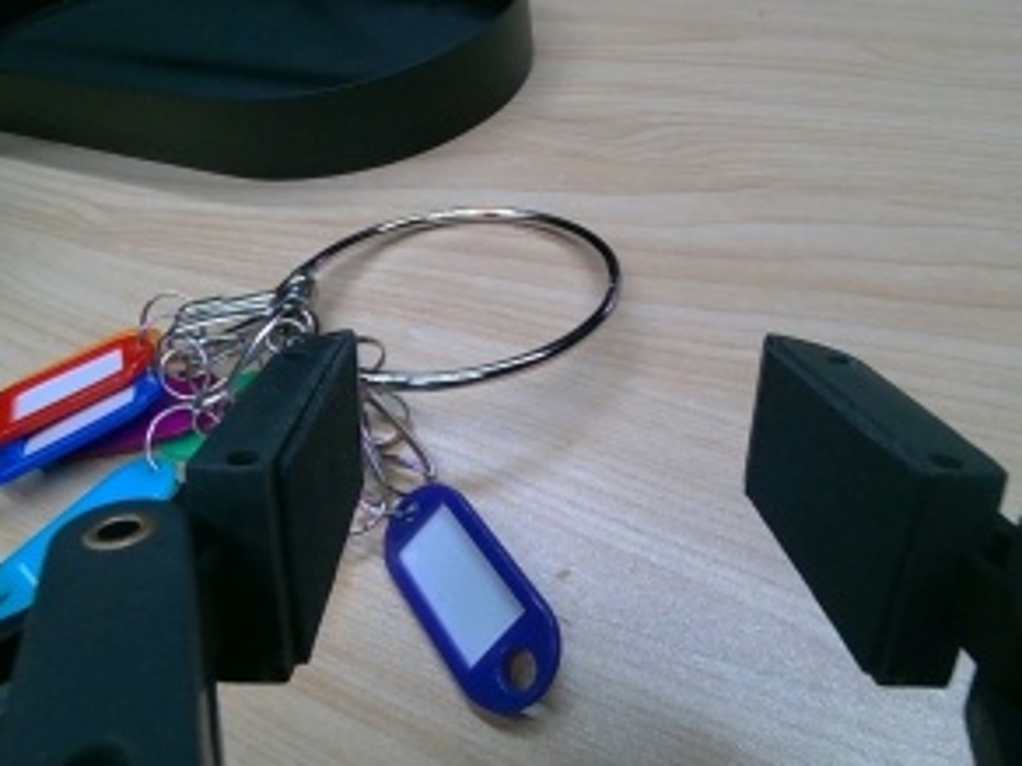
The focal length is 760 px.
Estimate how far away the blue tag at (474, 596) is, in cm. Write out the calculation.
Real size ~ 2.0 cm
Endpoints: (428, 631), (515, 566)
Size in pixels = sqrt((515 - 428)**2 + (631 - 566)**2) = 109 px
Depth = focal length * real size / size in pixels = 760 * 2.0 / 109 = 13.9 cm
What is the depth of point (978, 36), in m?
0.27
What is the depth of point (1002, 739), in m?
0.06
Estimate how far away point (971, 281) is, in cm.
18.7
